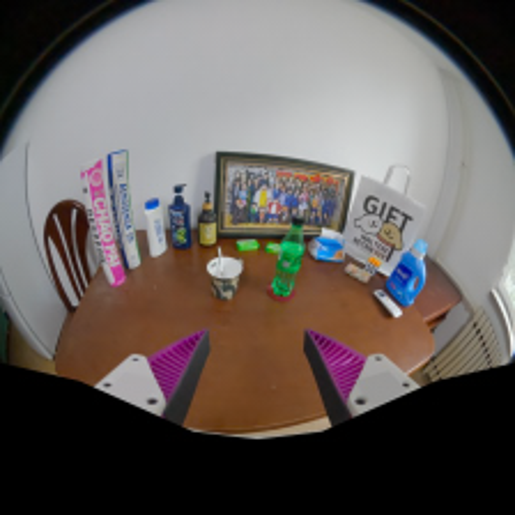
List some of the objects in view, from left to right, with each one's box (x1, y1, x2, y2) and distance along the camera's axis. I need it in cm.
1. pink long box: [80, 159, 126, 287], 42.2 cm
2. blue white long box: [108, 149, 140, 269], 40.7 cm
3. white shampoo bottle: [145, 198, 168, 258], 58.7 cm
4. dark blue pump bottle: [168, 184, 191, 248], 64.5 cm
5. brown pump bottle: [198, 193, 216, 246], 70.3 cm
6. paper cup: [207, 258, 244, 301], 57.5 cm
7. framed group photo: [214, 152, 354, 237], 78.7 cm
8. green plastic bottle: [271, 216, 306, 297], 49.4 cm
9. blue tissue pack: [308, 237, 345, 262], 76.6 cm
10. white gift bag: [343, 166, 425, 276], 68.7 cm
11. white remote control: [375, 290, 402, 317], 62.2 cm
12. blue detergent bottle: [386, 239, 428, 306], 58.5 cm

